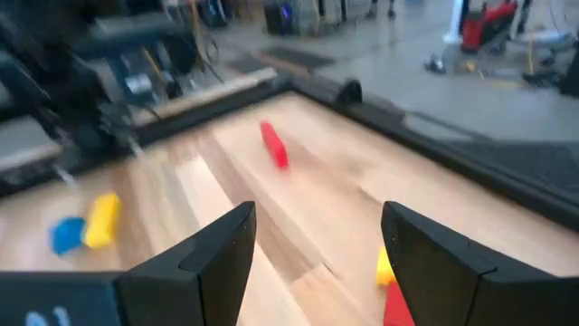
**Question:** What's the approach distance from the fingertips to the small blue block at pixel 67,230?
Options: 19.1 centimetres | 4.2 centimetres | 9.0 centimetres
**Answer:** 19.1 centimetres

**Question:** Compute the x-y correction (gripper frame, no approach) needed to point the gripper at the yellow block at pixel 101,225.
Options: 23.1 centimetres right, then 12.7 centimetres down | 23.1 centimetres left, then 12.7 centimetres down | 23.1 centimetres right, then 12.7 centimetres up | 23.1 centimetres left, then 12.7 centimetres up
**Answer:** 23.1 centimetres left, then 12.7 centimetres down

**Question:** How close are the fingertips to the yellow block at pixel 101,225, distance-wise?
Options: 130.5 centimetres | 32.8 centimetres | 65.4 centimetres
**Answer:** 32.8 centimetres

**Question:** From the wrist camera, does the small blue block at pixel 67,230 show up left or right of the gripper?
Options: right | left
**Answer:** left

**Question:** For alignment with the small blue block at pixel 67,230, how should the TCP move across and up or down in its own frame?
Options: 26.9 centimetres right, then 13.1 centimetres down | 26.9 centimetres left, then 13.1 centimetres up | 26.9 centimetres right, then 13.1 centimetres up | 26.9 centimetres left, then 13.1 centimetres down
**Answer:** 26.9 centimetres left, then 13.1 centimetres down

